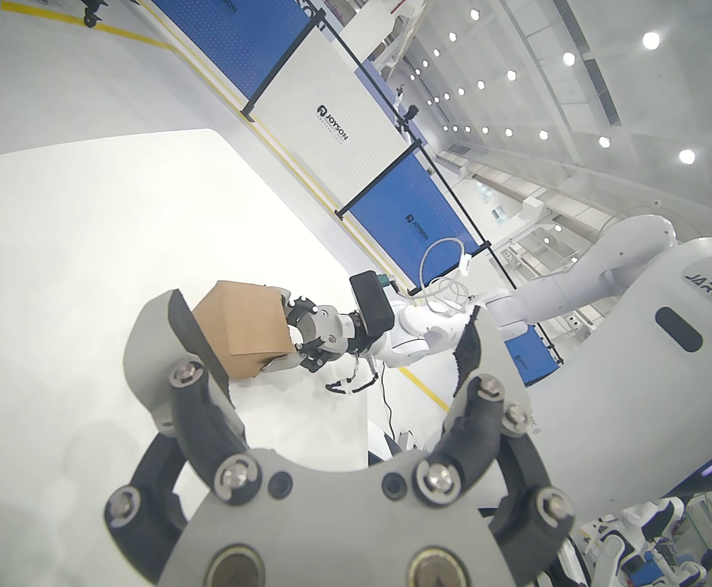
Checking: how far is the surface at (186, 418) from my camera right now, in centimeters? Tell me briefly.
Looking through the camera, the surface at (186, 418) is about 6.8 centimeters away.
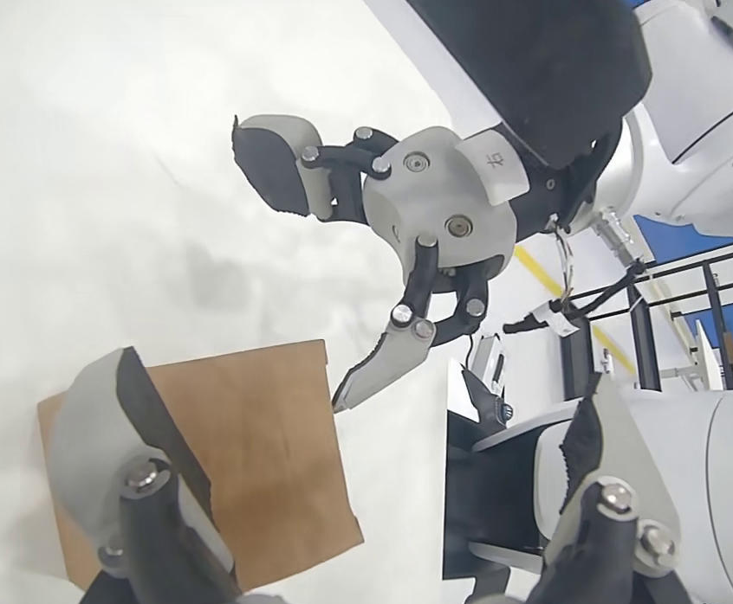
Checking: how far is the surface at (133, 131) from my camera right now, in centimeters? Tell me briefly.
Looking through the camera, the surface at (133, 131) is about 25.5 centimeters away.
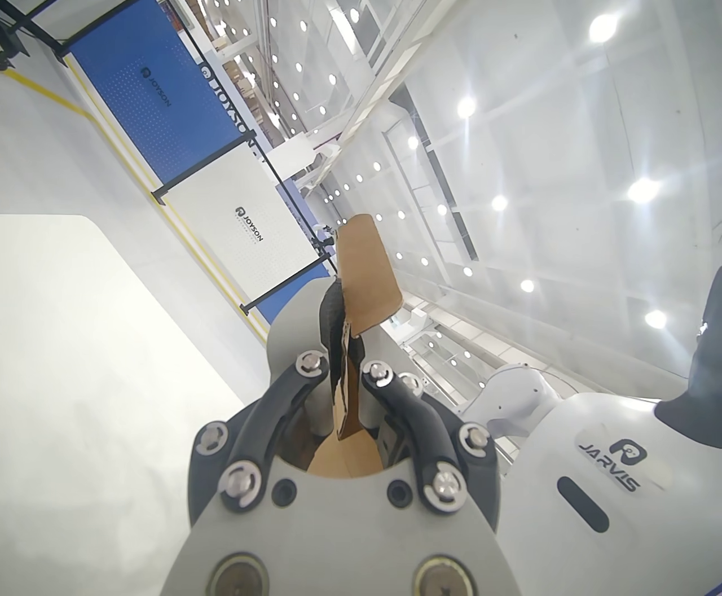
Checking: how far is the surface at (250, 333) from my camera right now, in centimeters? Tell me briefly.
Looking through the camera, the surface at (250, 333) is about 286.5 centimeters away.
